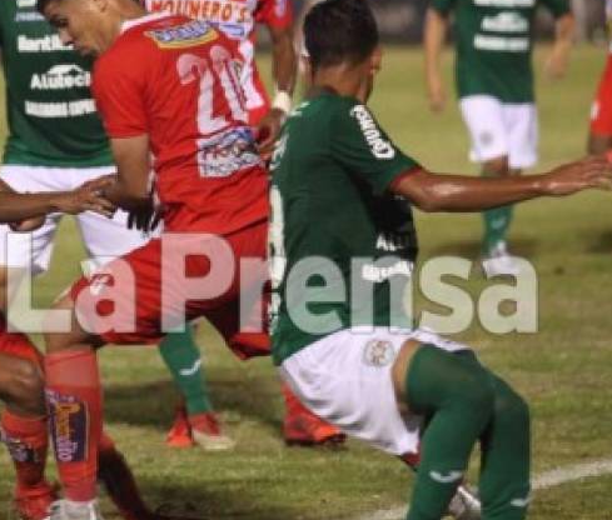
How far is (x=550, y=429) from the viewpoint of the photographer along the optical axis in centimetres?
1673

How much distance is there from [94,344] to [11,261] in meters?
4.50

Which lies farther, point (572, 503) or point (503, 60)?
point (503, 60)

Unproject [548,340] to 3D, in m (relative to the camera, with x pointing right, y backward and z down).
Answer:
(1.21, -20.80, 0.40)

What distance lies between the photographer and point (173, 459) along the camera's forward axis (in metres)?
16.3

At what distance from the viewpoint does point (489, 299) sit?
2359 centimetres

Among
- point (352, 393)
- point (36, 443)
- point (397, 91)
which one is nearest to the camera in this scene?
point (352, 393)

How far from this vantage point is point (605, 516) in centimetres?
1383

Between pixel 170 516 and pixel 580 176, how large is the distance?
11.6 ft

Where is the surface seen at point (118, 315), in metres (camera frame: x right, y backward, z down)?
(-0.58, -12.87, 0.17)

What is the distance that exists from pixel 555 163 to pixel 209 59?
24.9 m

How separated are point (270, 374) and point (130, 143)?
7391mm

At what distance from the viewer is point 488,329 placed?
21.7 m

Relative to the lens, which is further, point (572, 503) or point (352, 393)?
point (572, 503)

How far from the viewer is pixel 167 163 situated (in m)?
13.0

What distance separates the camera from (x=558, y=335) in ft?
69.1

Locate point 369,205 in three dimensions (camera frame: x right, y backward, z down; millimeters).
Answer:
(179, -11678, -153)

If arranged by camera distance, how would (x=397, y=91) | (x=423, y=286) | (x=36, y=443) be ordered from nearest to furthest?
(x=36, y=443), (x=423, y=286), (x=397, y=91)

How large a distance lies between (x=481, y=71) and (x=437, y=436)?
626 inches

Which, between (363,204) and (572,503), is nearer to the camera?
(363,204)

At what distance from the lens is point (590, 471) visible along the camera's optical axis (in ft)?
49.8

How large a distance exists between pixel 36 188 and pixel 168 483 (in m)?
2.64

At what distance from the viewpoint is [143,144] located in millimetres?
12774
